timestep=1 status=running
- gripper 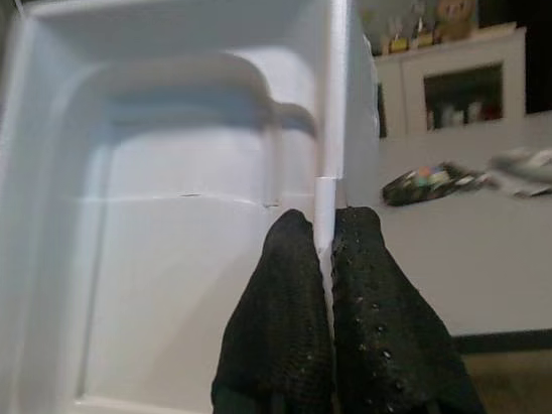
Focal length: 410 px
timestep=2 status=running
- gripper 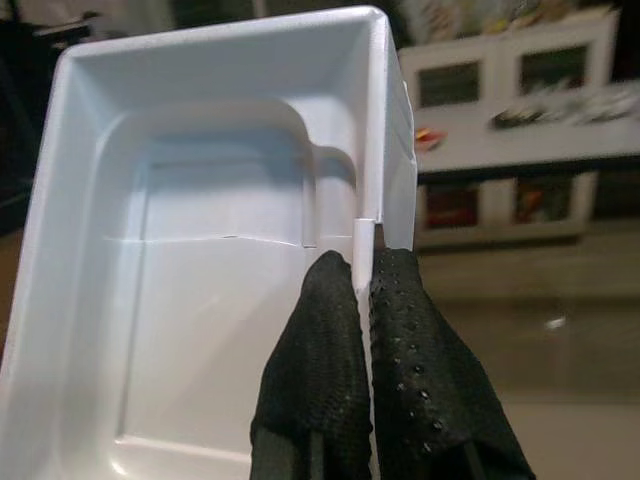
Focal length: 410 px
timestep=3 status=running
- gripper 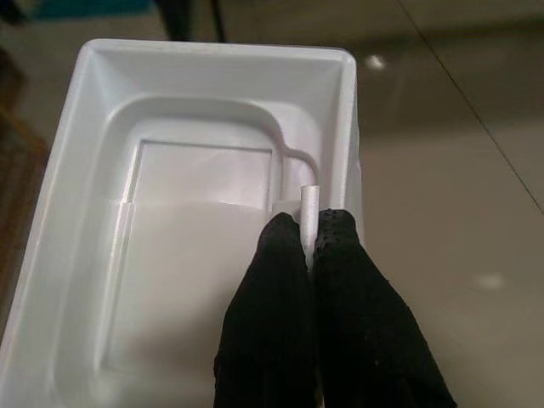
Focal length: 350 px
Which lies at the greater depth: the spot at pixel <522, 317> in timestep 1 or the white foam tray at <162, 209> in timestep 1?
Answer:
The spot at pixel <522, 317> in timestep 1.
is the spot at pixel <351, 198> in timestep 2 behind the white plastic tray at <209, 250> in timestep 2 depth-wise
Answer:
No.
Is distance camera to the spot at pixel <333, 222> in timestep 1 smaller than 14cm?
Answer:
Yes.
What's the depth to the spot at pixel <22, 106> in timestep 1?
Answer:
12.2cm.
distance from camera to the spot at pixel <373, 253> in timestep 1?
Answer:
7.0cm.
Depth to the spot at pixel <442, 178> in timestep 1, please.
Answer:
49.2cm.
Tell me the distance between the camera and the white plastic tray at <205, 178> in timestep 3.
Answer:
13.1cm.
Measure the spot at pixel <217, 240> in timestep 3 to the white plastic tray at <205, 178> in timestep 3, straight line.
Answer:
2.4cm.
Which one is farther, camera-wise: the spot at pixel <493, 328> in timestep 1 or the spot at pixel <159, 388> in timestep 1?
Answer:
The spot at pixel <493, 328> in timestep 1.
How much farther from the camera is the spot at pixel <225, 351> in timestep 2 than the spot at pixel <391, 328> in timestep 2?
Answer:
5.7cm.
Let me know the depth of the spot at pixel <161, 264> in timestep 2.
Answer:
13.5cm.
